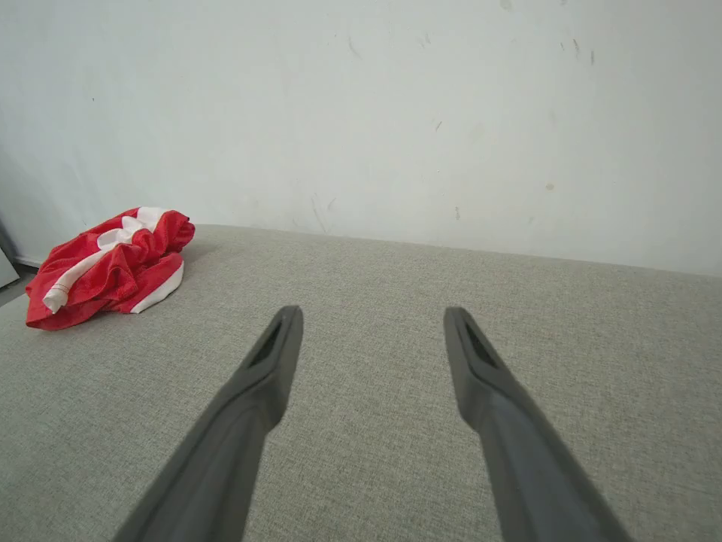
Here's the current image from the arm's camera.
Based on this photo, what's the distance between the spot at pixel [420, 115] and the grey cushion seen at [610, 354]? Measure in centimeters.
about 39.1 centimeters
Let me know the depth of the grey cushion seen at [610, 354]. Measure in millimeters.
about 258 millimeters
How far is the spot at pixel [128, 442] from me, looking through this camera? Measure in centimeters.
about 25.0 centimeters
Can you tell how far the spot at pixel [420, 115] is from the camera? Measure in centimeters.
about 51.6 centimeters
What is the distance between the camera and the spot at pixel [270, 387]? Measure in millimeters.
about 82 millimeters
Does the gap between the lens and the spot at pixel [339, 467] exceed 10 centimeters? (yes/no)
yes
